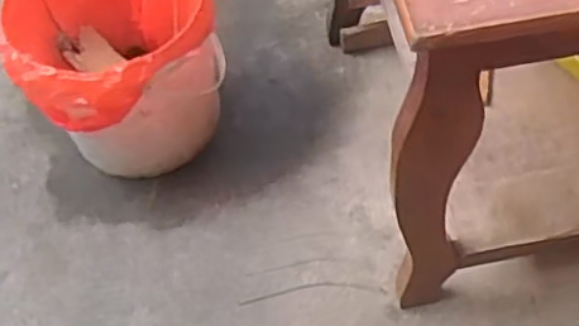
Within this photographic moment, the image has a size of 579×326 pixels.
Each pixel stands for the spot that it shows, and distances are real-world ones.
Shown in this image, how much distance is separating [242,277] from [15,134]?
0.445 metres

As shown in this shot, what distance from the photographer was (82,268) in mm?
1039

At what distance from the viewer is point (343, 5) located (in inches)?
45.63

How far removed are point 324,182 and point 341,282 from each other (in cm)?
15.6

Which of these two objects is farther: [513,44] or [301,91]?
[301,91]

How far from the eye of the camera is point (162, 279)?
1.018m

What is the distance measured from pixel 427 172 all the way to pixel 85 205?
22.68 inches

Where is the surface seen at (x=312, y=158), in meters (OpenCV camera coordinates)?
(0.034, -0.006, 1.107)

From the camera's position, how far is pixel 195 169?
3.688 feet

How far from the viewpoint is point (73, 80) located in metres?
0.915

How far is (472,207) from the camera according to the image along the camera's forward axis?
35.35 inches

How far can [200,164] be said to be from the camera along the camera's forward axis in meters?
1.129

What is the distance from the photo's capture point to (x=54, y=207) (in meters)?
1.101

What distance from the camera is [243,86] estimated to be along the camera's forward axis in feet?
3.921

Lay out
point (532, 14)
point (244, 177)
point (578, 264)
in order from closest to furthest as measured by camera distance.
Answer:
point (532, 14), point (578, 264), point (244, 177)

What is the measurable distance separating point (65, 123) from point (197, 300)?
284 millimetres

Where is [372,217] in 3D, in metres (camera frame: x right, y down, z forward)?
(0.113, 0.075, 1.031)

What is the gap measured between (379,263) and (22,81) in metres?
0.499

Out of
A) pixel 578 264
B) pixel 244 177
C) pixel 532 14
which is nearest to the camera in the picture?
pixel 532 14

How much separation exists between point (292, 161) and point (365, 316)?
26.4 centimetres

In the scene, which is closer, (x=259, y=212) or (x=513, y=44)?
(x=513, y=44)

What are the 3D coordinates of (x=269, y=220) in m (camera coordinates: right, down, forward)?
(-0.026, 0.078, 1.040)
